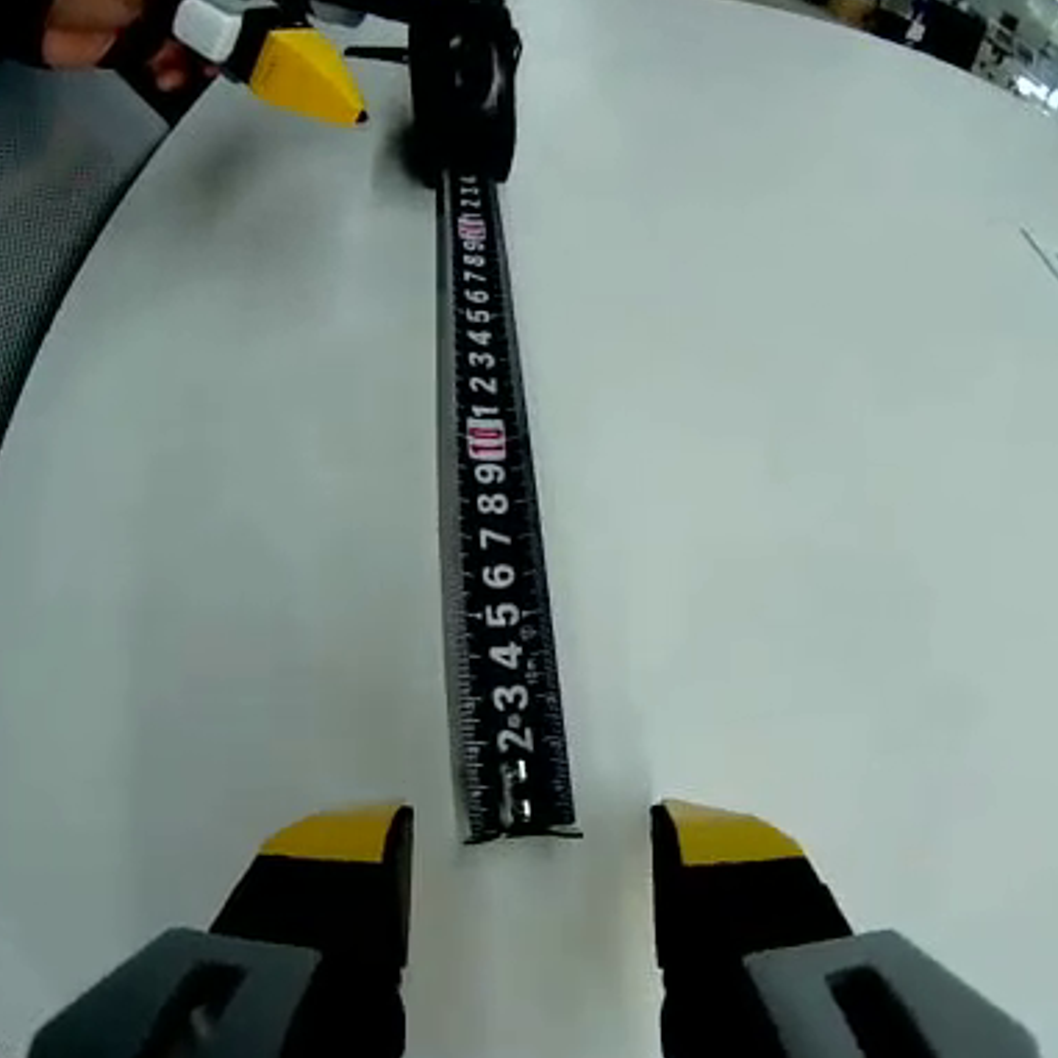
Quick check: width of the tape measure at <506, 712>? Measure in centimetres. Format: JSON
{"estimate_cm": 2.4}
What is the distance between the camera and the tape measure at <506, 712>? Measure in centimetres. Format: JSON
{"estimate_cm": 12.5}
